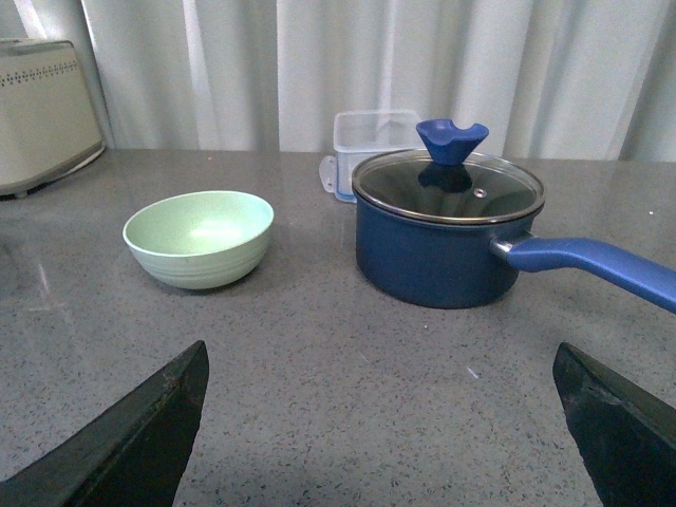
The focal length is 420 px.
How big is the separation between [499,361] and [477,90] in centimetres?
51.3

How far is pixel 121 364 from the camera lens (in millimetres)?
309

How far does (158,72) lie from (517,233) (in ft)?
2.18

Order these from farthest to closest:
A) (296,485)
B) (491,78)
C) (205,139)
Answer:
(205,139), (491,78), (296,485)

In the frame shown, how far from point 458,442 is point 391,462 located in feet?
0.15

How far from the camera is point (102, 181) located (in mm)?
632

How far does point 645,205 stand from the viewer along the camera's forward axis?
1.851ft

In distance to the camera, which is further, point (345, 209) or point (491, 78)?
point (491, 78)

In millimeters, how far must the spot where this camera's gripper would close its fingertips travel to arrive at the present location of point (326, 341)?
234

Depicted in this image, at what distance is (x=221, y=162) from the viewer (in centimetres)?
70.3

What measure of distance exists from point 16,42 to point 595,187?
857 mm

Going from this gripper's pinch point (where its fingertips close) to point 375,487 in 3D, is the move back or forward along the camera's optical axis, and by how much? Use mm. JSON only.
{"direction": "forward", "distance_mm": 130}

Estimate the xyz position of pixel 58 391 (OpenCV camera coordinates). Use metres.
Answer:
(-0.193, 0.092, 0.287)

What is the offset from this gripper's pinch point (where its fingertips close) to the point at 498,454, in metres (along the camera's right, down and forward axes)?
(0.086, 0.094, 0.146)

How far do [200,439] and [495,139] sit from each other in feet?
2.17

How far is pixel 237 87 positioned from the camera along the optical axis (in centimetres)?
70.6

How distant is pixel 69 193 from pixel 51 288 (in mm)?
256

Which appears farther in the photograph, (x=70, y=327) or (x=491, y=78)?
(x=491, y=78)

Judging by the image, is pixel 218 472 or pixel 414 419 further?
pixel 414 419

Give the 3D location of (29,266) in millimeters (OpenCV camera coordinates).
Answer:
(-316, 8, 425)

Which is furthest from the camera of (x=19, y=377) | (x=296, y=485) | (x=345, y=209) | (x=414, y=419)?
(x=345, y=209)

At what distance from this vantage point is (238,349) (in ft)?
1.06

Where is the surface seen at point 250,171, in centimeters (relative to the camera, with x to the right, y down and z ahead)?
(-13.8, -13.7, 66.4)

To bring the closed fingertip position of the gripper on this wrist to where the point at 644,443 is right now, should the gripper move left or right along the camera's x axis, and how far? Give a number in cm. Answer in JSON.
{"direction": "right", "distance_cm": 4.7}

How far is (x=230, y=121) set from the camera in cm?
73.9

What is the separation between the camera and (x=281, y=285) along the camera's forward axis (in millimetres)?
395

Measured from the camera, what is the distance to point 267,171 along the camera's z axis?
66.4 centimetres
